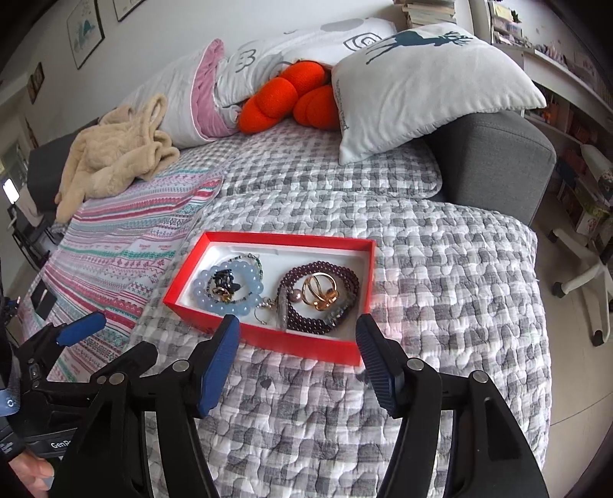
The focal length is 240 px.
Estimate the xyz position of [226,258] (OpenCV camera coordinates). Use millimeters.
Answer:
(-79, 0, 244)

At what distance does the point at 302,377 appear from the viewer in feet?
0.597

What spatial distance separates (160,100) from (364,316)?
1.010 metres

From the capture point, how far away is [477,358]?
152mm

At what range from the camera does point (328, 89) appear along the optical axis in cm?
49.1

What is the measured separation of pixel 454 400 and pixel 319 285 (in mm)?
147

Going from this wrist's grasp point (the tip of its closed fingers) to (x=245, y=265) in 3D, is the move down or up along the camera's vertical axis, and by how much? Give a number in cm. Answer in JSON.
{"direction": "up", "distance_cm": 3.0}

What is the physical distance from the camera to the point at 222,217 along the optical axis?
357 mm

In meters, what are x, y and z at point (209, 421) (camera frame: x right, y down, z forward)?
(-0.081, 0.147, 0.163)

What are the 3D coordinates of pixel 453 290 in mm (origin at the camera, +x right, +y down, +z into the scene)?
(157, 33, 201)

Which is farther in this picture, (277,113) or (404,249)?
(277,113)

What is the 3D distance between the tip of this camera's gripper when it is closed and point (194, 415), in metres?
0.081

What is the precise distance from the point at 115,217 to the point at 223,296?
2.336ft

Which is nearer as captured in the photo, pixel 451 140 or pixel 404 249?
pixel 404 249

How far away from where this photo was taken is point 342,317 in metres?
0.169

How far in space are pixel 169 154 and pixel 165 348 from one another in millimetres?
775

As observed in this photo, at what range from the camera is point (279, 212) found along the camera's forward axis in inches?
13.07

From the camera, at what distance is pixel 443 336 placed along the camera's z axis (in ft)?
0.577

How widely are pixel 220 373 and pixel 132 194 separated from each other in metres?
0.811

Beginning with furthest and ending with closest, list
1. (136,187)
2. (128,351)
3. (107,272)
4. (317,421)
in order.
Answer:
(136,187) > (107,272) > (317,421) > (128,351)

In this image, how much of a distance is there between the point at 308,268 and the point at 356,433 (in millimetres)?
146

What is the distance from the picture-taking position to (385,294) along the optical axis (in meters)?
0.219

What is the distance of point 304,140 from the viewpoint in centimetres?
53.5

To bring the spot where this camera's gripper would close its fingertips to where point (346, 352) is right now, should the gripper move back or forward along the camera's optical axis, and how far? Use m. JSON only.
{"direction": "forward", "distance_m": 0.024}

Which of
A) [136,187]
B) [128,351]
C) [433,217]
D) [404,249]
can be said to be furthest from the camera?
[136,187]

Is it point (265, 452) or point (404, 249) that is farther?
point (404, 249)

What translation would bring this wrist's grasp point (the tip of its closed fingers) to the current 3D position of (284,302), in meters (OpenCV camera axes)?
(-0.013, -0.002, 0.053)
